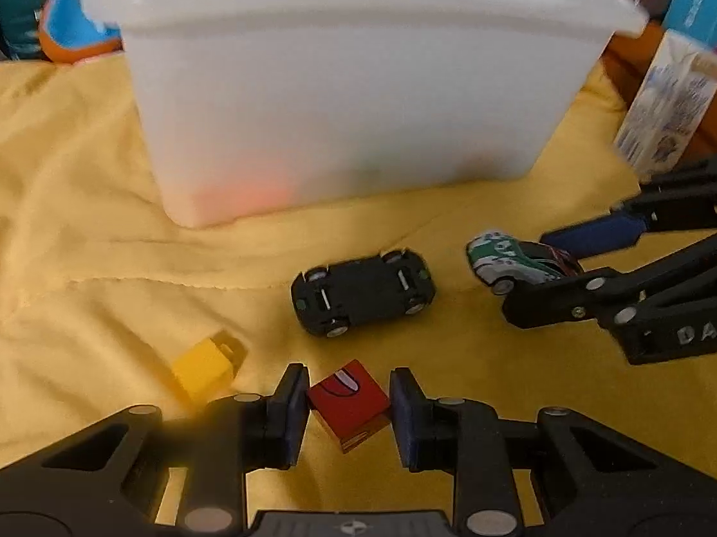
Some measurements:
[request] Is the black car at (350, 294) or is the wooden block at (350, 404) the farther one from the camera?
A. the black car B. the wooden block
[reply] A
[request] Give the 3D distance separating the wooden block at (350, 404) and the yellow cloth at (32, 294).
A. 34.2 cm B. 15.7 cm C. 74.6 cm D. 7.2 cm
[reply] B
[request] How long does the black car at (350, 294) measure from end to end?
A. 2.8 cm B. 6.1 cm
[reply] B
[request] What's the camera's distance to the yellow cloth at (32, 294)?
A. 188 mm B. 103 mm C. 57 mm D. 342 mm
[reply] A
